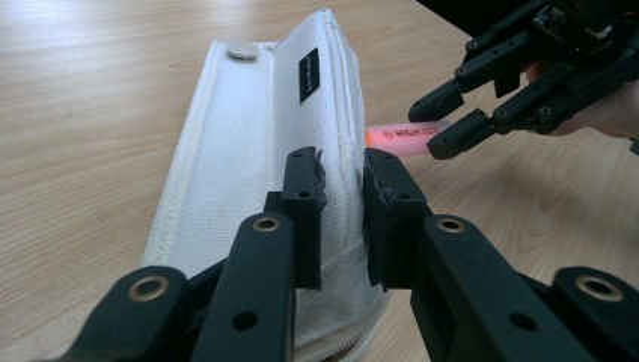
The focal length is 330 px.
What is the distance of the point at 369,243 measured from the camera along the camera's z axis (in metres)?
0.100

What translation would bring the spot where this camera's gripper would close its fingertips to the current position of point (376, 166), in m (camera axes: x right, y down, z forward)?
(0.008, -0.006, -0.010)

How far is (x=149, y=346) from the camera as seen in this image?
0.048 metres

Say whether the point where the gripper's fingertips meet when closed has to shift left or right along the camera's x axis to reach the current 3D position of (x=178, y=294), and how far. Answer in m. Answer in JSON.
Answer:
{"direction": "left", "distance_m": 0.035}

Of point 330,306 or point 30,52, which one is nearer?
point 330,306

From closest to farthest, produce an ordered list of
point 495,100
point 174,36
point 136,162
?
1. point 136,162
2. point 174,36
3. point 495,100

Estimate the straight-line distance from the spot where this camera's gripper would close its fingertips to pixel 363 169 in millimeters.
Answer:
8

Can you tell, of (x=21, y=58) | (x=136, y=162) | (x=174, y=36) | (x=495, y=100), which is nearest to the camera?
(x=136, y=162)

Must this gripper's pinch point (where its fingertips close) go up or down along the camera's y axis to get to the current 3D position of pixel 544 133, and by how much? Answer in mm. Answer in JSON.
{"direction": "up", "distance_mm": 31}

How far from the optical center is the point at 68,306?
0.462ft

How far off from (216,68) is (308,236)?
212 millimetres

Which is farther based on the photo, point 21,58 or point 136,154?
point 21,58

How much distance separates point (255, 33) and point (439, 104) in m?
0.209

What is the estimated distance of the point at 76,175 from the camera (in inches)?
7.10

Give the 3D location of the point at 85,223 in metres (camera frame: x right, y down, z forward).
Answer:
(-0.120, 0.022, 0.165)

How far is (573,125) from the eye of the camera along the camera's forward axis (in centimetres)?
21.0

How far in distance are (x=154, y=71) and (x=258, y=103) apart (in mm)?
92

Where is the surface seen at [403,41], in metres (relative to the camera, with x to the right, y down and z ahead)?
(0.111, -0.187, 0.435)

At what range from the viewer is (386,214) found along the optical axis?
84 mm

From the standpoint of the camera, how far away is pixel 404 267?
8.7 centimetres

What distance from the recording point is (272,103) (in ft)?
0.768

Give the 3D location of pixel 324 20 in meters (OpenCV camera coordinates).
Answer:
(0.003, -0.100, 0.204)

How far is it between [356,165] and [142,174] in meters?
0.139

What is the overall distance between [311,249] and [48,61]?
0.259 meters

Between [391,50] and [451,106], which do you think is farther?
[391,50]

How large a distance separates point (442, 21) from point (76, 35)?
0.505 metres

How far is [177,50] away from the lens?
28.0 centimetres
